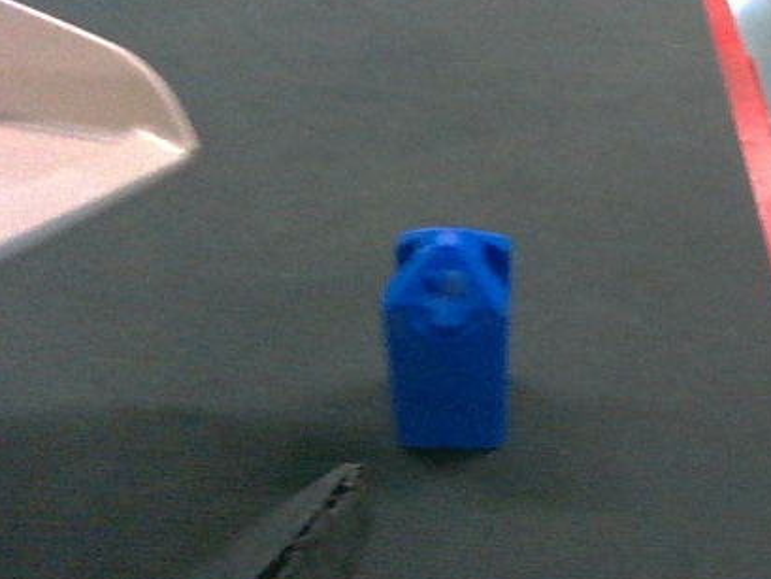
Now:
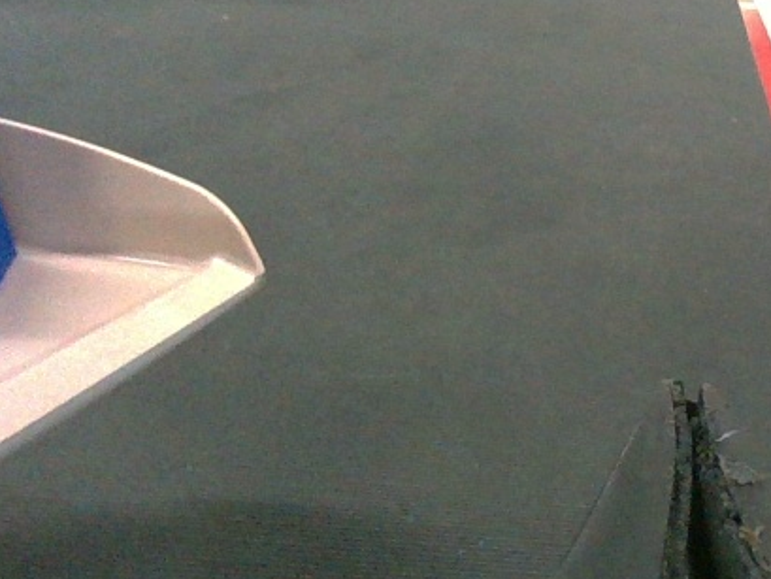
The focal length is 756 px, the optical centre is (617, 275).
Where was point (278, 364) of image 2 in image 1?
[194, 259]
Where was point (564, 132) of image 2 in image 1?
[504, 49]
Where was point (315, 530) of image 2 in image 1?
[233, 420]
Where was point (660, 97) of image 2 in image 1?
[604, 19]
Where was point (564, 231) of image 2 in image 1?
[501, 143]
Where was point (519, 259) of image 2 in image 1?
[453, 168]
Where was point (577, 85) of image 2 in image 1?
[519, 3]
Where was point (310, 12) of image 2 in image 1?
out of view
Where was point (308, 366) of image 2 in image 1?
[227, 262]
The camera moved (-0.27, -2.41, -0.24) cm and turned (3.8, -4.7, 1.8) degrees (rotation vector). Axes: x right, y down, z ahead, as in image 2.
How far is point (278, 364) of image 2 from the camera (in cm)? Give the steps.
Match in image 1: (194, 259)
Lens distortion: small
Corrected for the turn = (194, 259) rotated by (-3.8, 4.7, -1.8) degrees = (272, 321)
Disparity in y = 321 - 364 = -43 px
Pixels from centre = 321 - 275 = 46 px
Depth = (focal length × move down - pixels from centre × move ahead) / disparity = (756 × (-2.41) - 46 × (-0.24)) / (-43) = (-1821.96 - (-11.04)) / (-43) = -1810.92 / (-43) = 42.1 cm
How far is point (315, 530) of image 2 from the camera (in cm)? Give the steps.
Match in image 1: (233, 420)
Lens distortion: small
Corrected for the turn = (233, 420) rotated by (-3.8, 4.7, -1.8) degrees = (308, 477)
Disparity in y = 477 - 530 = -53 px
Pixels from centre = 477 - 275 = 202 px
Depth = (focal length × move down - pixels from centre × move ahead) / disparity = (756 × (-2.41) - 202 × (-0.24)) / (-53) = (-1821.96 - (-48.48)) / (-53) = -1773.48 / (-53) = 33.5 cm
